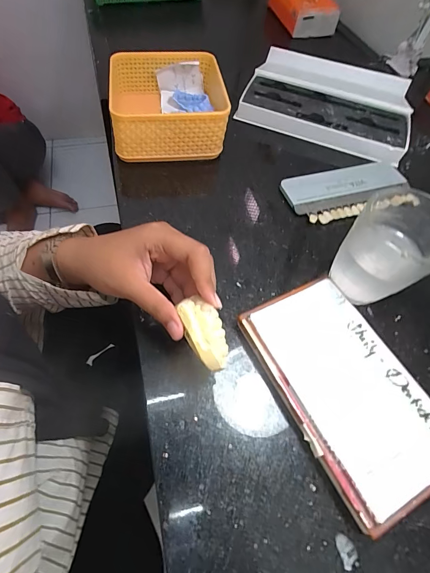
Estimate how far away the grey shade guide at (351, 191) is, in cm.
37.2
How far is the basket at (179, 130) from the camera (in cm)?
40.5
